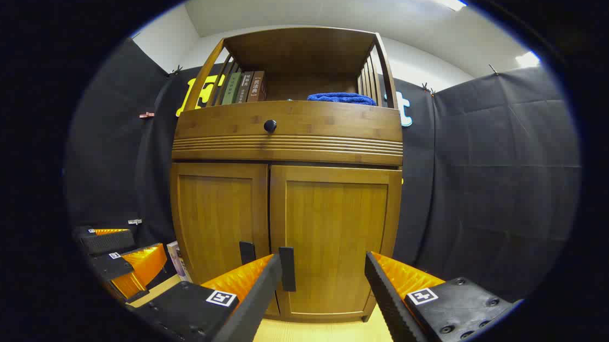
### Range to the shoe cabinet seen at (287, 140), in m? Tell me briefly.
Approximately 0.338 m.

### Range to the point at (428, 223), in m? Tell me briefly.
Approximately 0.843 m.

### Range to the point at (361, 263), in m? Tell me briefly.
Approximately 0.325 m.

